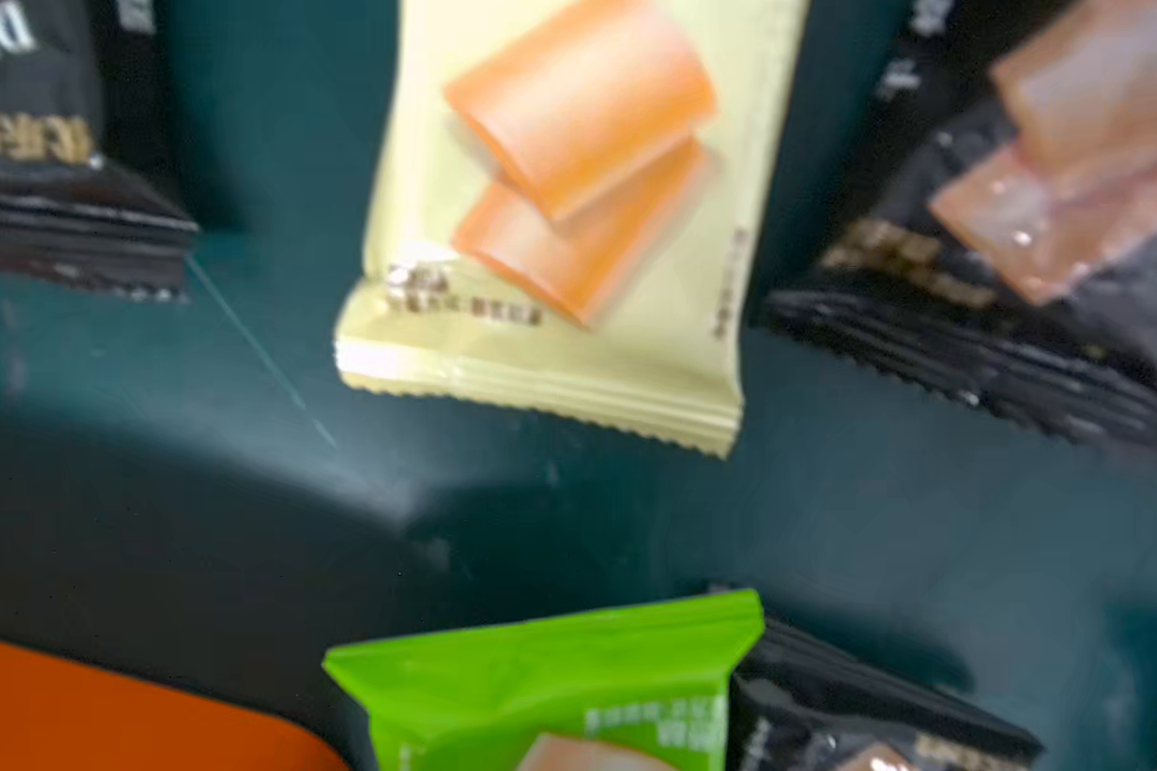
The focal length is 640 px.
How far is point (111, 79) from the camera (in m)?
0.076
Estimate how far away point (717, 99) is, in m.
0.075
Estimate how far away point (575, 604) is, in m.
0.107
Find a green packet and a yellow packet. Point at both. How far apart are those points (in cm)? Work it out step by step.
Green packet: at (548, 729), depth ≈ 6.8 cm
Yellow packet: at (599, 24), depth ≈ 7.2 cm
Difference in the image plane ≈ 7.2 cm
Depth difference = 7.2 - 6.8 = 0.4 cm
Total distance = sqrt(difference in the image plane^2 + depth difference^2) = sqrt(7.2^2 + 0.4^2) = 7.2 cm
